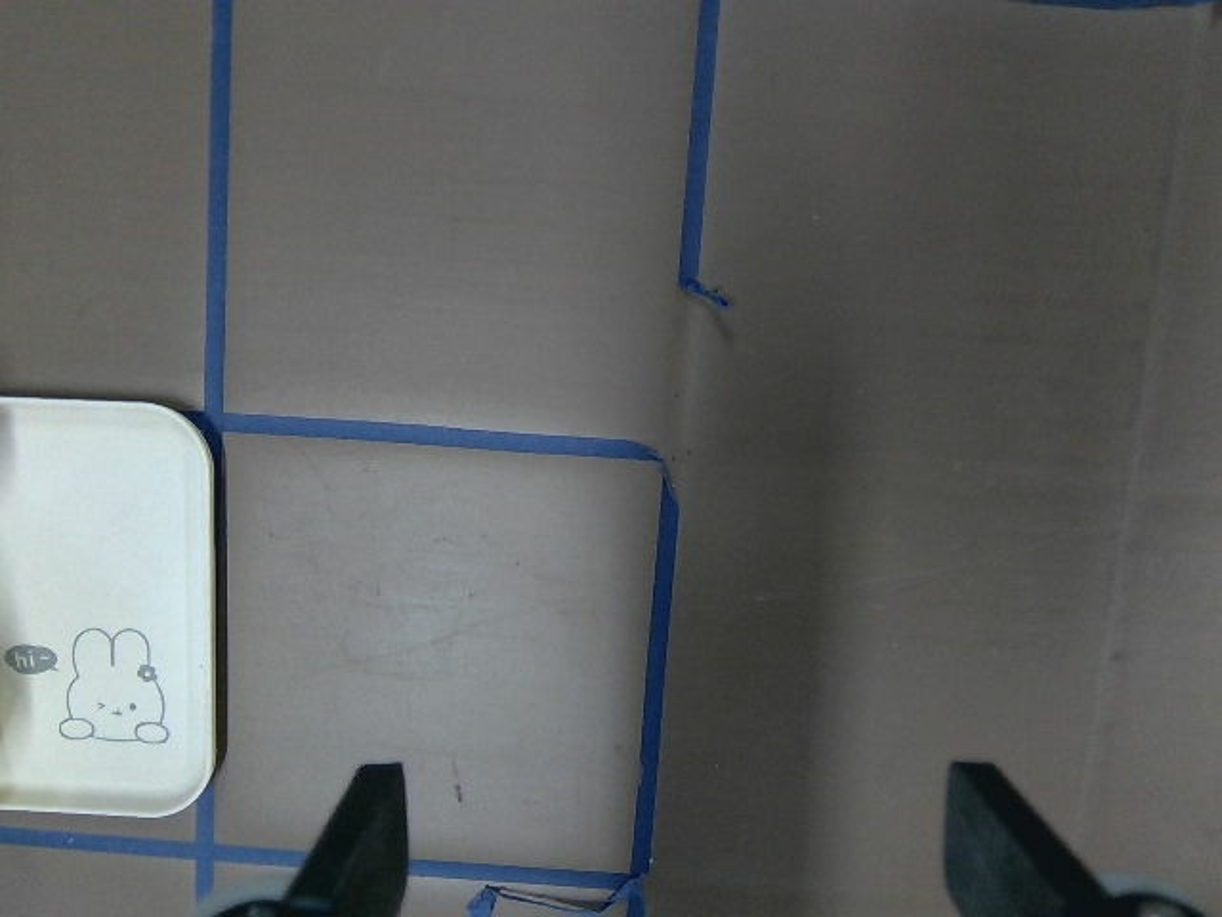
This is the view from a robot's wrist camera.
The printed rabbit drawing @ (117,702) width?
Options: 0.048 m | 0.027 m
0.048 m
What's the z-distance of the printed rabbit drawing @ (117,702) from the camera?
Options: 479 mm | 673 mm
479 mm
